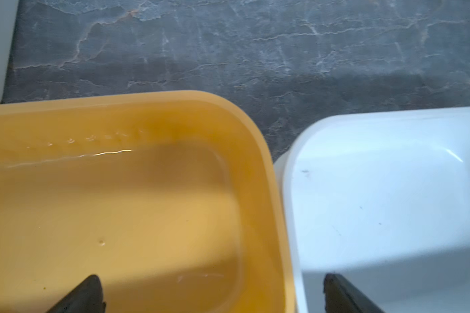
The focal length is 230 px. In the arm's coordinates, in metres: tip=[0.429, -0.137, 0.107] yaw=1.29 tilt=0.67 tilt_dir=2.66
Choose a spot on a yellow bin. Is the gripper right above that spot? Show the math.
Yellow bin: pixel (95, 103)
Where the gripper would land: (193, 251)
Gap right in the picture ≈ -0.061 m
Gap up in the picture ≈ 0.086 m
Picture right, in the arm's axes = (cos(yaw), sin(yaw)) = (cos(1.29), sin(1.29)) = (0.277, 0.961)
Picture up, in the arm's axes = (-sin(yaw), cos(yaw)) = (-0.961, 0.277)
Move = gap right × picture right + gap up × picture up = -0.061 × (0.277, 0.961) + 0.086 × (-0.961, 0.277) = (-0.100, -0.035) m
Goal = tip + move = (0.429, -0.137) + (-0.100, -0.035) = (0.329, -0.172) m
Length of the move = √((-0.100)² + (-0.035)²) = 0.106 m
Lined up (within 0.02 m)? 0.106 ≥ 0.02, so no
